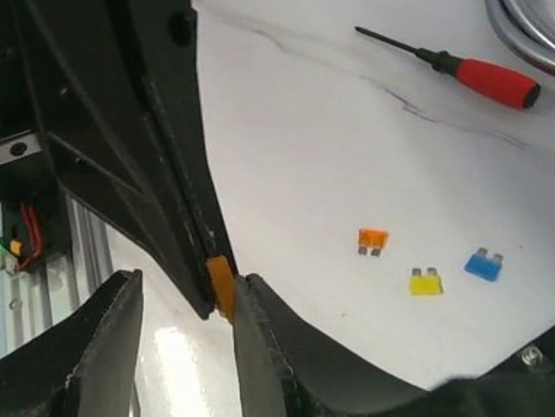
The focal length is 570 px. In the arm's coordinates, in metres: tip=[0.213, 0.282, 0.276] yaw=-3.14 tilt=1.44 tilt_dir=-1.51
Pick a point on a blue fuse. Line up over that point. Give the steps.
Blue fuse: at (481, 265)
Going straight down, the gripper lands at: (205, 310)
Offset right in the image ≈ 0.098 m
Offset up in the image ≈ 0.102 m
Image right, in the arm's axes = (cos(yaw), sin(yaw)) = (cos(-3.14), sin(-3.14)) = (-1.000, -0.002)
Image up, in the arm's axes = (-sin(yaw), cos(yaw)) = (0.002, -1.000)
Move = offset right × image right + offset up × image up = 0.098 × (-1.000, -0.002) + 0.102 × (0.002, -1.000) = (-0.098, -0.102) m
Target = tip + move = (0.213, 0.282) + (-0.098, -0.102) = (0.115, 0.180) m
Distance to move = √((-0.098)² + (-0.102)²) = 0.141 m
Lined up to begin with (within 0.02 m)? 0.141 ≥ 0.02, so no
